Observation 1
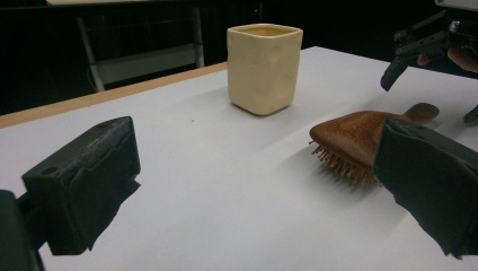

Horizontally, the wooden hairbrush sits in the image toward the right.
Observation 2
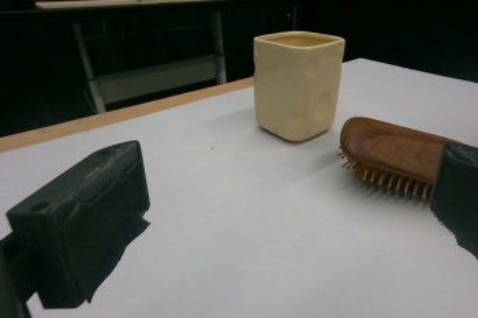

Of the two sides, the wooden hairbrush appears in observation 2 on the right.
